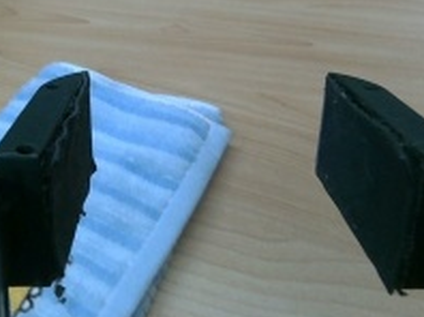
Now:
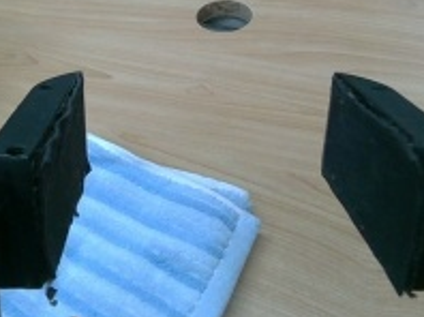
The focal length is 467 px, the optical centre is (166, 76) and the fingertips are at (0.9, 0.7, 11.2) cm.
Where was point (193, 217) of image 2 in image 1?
[166, 128]
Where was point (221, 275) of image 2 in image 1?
[193, 175]
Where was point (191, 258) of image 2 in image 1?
[165, 163]
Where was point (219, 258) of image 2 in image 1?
[191, 161]
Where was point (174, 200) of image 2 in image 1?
[148, 115]
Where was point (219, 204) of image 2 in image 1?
[191, 116]
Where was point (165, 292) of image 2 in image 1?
[140, 192]
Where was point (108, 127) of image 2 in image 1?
[87, 63]
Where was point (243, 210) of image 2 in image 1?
[214, 122]
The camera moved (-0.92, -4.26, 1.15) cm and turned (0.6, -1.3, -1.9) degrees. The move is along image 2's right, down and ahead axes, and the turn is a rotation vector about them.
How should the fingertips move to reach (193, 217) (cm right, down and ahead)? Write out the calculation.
In image 1: (166, 128)
Lens distortion: small
With the camera's turn undone = (166, 128) rotated by (-0.6, 1.3, 1.9) degrees = (175, 133)
Disparity in y = 133 - 217 = -84 px
Pixels from centre = 133 - 76 = 57 px
Depth = (focal length * move down - pixels from centre * move ahead) / disparity = (467 * (-4.26) - 57 * 1.15) / (-84) = (-1989.42 - 65.55) / (-84) = -2054.97 / (-84) = 24.5 cm
Right of the camera = (x - centre x) * depth / focal length = (193 - 166) * 24.5 / 467 = 1.4 cm
Down from the camera = (y - centre y) * depth / focal length = (217 - 76) * 24.5 / 467 = 7.4 cm
From the fingertips = (right, down, depth) - fingertips = (1.4, 7.4, 24.5) - (0.9, 0.7, 11.2) = (0.5, 6.7, 13.3) cm
Is that point where the fingertips would close? no
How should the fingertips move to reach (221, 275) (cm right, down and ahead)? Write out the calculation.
In image 1: (193, 175)
Lens distortion: small
With the camera's turn undone = (193, 175) rotated by (-0.6, 1.3, 1.9) degrees = (200, 181)
Disparity in y = 181 - 275 = -94 px
Pixels from centre = 181 - 76 = 105 px
Depth = (focal length * move down - pixels from centre * move ahead) / disparity = (467 * (-4.26) - 105 * 1.15) / (-94) = (-1989.42 - 120.75) / (-94) = -2110.17 / (-94) = 22.4 cm
Right of the camera = (x - centre x) * depth / focal length = (221 - 166) * 22.4 / 467 = 2.6 cm
Down from the camera = (y - centre y) * depth / focal length = (275 - 76) * 22.4 / 467 = 9.5 cm
From the fingertips = (right, down, depth) - fingertips = (2.6, 9.5, 22.4) - (0.9, 0.7, 11.2) = (1.7, 8.8, 11.2) cm
Is that point where the fingertips would close? no
